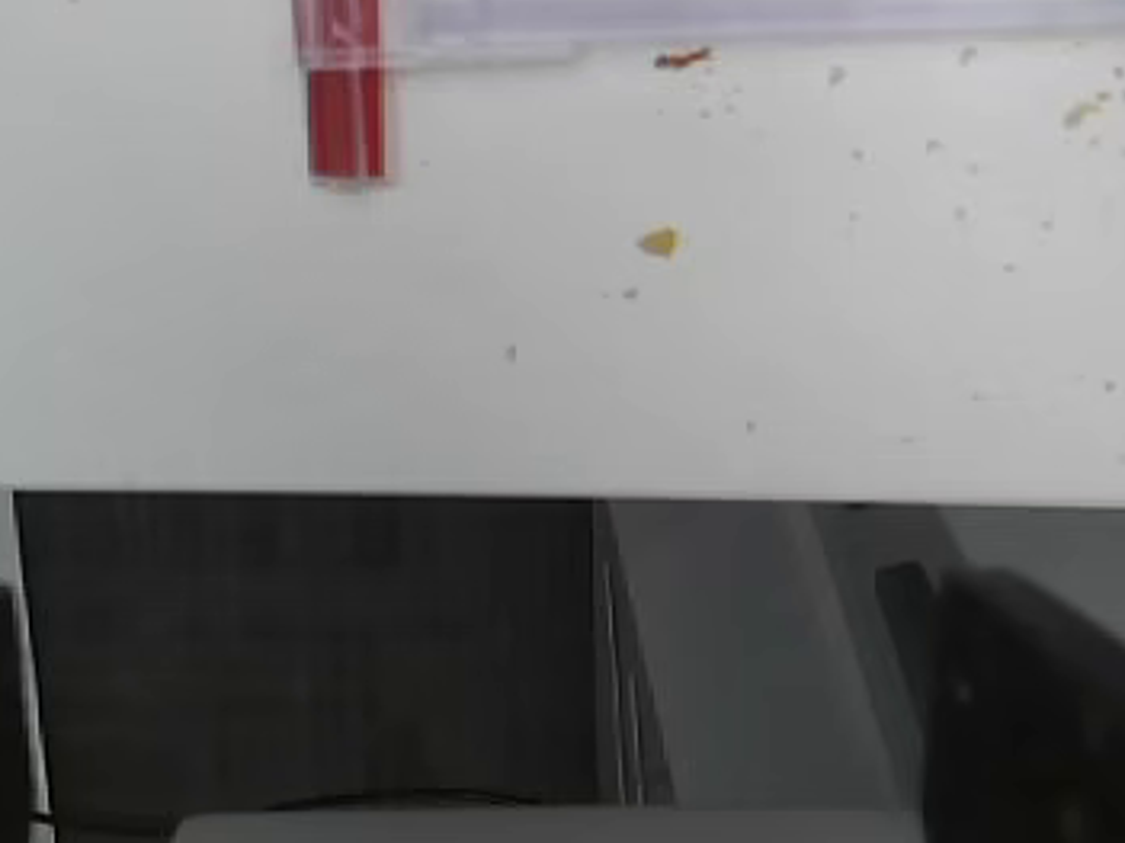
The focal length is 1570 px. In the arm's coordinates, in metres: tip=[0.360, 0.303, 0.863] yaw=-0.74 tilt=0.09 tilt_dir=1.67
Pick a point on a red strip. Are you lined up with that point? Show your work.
Red strip: at (360, 129)
Spot straight below the gripper: (517, 299)
Offset right in the image ≈ -0.022 m
Offset up in the image ≈ 0.024 m
Image right, in the arm's axes = (cos(yaw), sin(yaw)) = (cos(-0.74), sin(-0.74)) = (0.738, -0.674)
Image up, in the arm's axes = (-sin(yaw), cos(yaw)) = (0.674, 0.738)
Move = offset right * image right + offset up * image up = -0.022 * (0.738, -0.674) + 0.024 * (0.674, 0.738) = (0.000, 0.033) m
New position = tip + move = (0.360, 0.303) + (0.000, 0.033) = (0.360, 0.336) m
Length of the move = sqrt(0.000^2 + 0.033^2) = 0.033 m
Lined up (within 0.02 m)? 0.033 >= 0.02, so no
